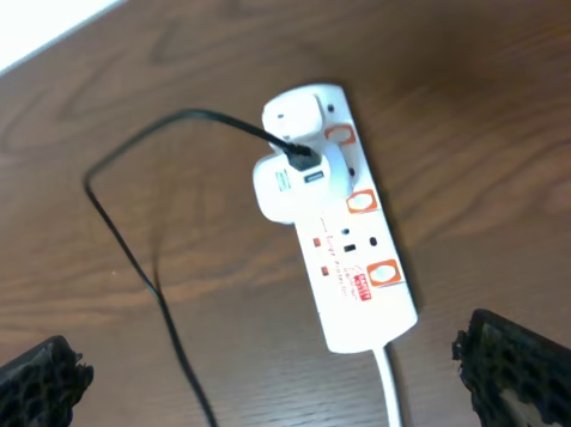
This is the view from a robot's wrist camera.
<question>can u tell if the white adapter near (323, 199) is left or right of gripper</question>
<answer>right</answer>
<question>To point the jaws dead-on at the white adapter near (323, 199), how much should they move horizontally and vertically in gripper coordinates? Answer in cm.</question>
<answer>right: 4.6, down: 3.0</answer>
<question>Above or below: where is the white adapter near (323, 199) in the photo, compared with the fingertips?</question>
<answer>above</answer>
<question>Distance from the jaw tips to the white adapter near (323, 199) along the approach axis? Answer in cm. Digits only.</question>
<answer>17.3</answer>
